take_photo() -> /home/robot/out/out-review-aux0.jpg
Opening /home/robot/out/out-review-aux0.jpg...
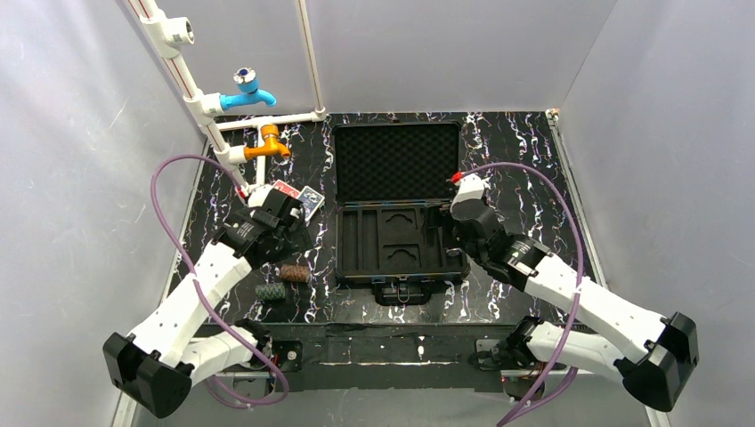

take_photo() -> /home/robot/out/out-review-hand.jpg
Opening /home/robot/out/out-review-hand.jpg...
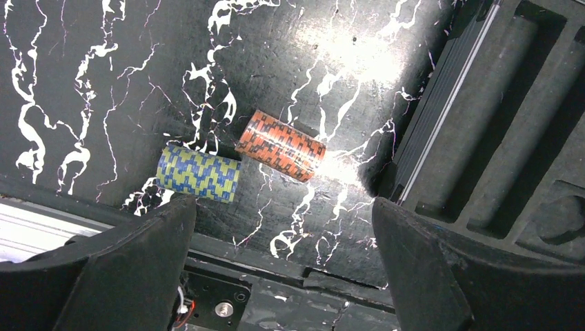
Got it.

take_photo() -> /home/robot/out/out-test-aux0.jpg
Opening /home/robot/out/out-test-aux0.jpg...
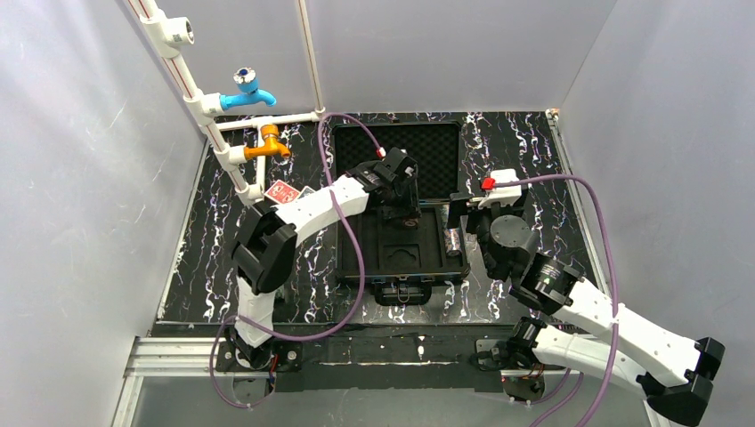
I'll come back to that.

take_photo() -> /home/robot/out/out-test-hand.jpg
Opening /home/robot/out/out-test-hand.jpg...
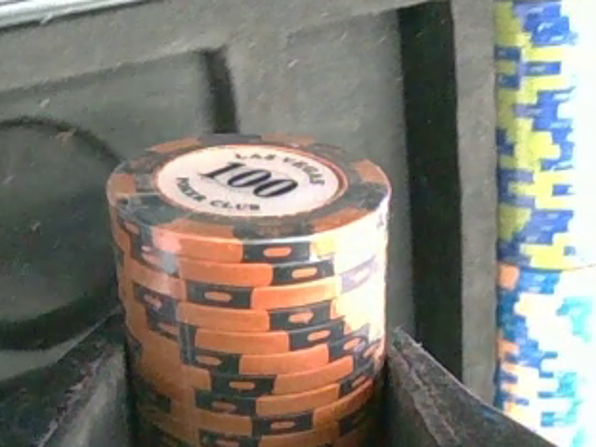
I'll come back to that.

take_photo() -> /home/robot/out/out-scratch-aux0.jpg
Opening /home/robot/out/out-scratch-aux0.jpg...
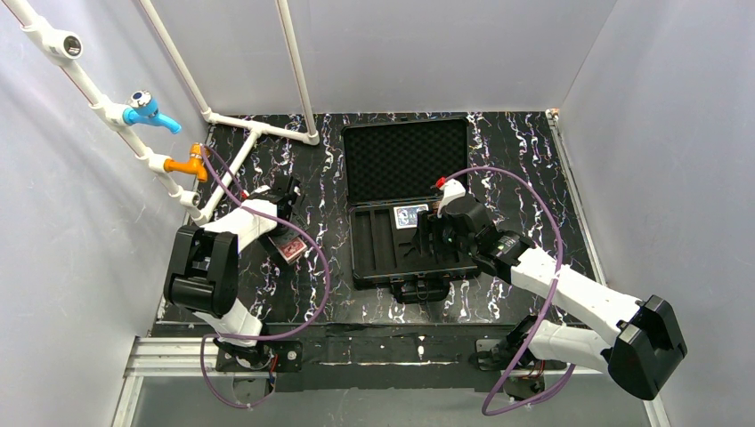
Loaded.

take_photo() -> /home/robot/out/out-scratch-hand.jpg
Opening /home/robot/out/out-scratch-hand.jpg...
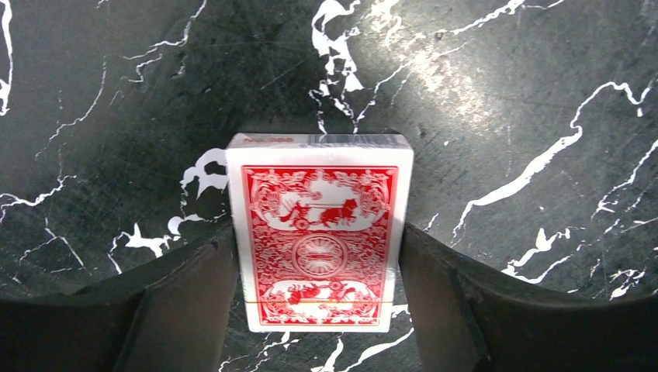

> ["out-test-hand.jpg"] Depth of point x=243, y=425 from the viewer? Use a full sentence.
Point x=243, y=425 is at a depth of 4.6 in.
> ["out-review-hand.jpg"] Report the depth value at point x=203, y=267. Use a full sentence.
The distance between the lens and point x=203, y=267 is 12.8 in.
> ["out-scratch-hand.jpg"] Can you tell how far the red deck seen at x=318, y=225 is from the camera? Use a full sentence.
The photo places the red deck seen at x=318, y=225 at a depth of 5.0 in.
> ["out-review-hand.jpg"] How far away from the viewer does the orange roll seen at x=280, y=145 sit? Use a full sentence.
The orange roll seen at x=280, y=145 is at a depth of 9.5 in.
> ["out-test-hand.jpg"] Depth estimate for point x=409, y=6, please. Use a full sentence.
The camera is separated from point x=409, y=6 by 7.6 in.
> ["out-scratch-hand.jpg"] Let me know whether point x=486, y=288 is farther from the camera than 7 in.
no
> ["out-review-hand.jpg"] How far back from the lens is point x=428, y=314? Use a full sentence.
The range from the camera to point x=428, y=314 is 3.6 in.
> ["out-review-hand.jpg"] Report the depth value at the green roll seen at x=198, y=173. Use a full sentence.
Measured from the camera, the green roll seen at x=198, y=173 is 9.8 in away.
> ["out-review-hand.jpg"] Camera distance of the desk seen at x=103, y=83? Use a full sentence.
The scene depth at the desk seen at x=103, y=83 is 10.1 in.
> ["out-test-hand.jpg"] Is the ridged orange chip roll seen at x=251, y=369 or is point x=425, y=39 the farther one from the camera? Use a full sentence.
Comparing how far the ridged orange chip roll seen at x=251, y=369 and point x=425, y=39 are from the camera, the farther is point x=425, y=39.
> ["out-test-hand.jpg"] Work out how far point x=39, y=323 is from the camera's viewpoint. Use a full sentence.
The z-distance from the camera to point x=39, y=323 is 7.2 in.
